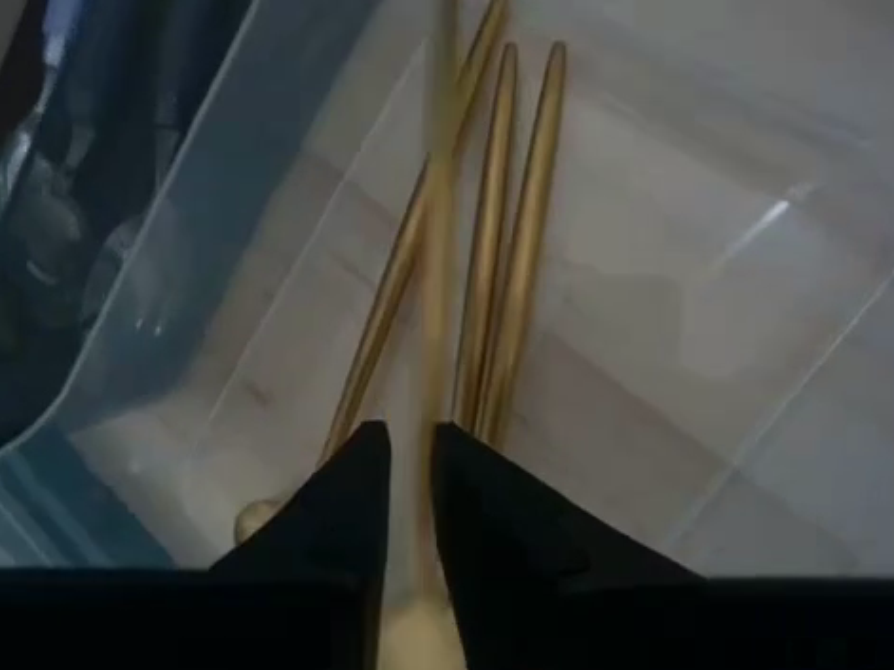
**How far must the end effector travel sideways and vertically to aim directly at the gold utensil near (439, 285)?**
To point right at the gold utensil near (439, 285), I need to shift 9 mm right and 17 mm up.

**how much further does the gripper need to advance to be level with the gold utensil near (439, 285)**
The remaining forward travel before the fingers are even with the gold utensil near (439, 285) is 56 mm.

